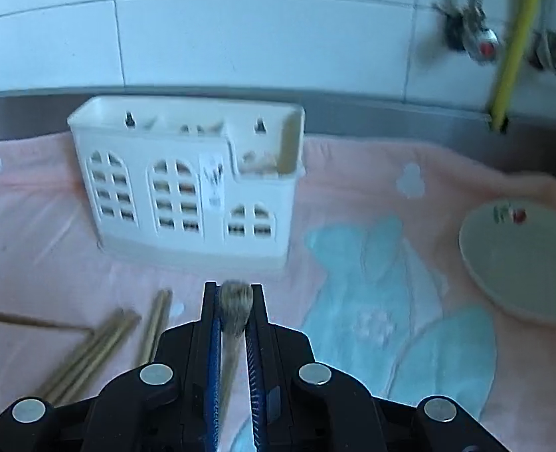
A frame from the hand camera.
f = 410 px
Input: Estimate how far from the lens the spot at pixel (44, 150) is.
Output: 45.3 cm
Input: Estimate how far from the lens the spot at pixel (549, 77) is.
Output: 40.2 cm
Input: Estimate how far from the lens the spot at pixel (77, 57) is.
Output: 42.2 cm
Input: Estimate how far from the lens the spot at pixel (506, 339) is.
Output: 32.0 cm
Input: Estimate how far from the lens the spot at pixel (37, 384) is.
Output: 26.3 cm
